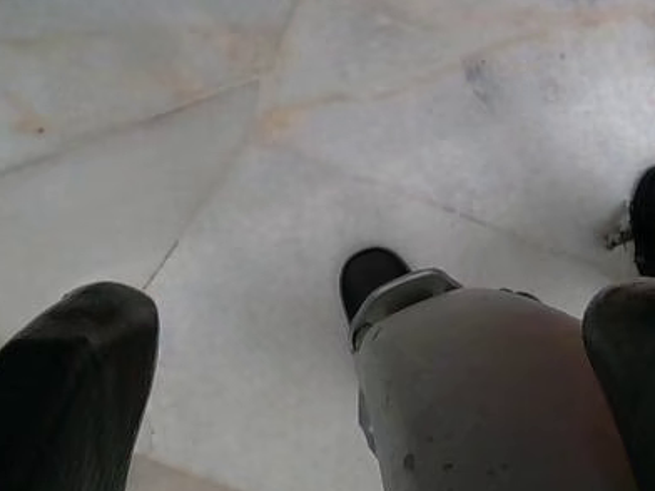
### distance the point at (279, 389) and the point at (102, 334)
(Unit: mm)
552 millimetres.

### Tell me the distance between the camera and the point at (233, 416). (Unit: mm)
620 millimetres.

### I'm trying to figure out if the point at (102, 334) or the point at (25, 5) is closer to the camera. Which?
The point at (102, 334).

### What's the camera depth reading for the point at (139, 39) in mm?
606 millimetres.

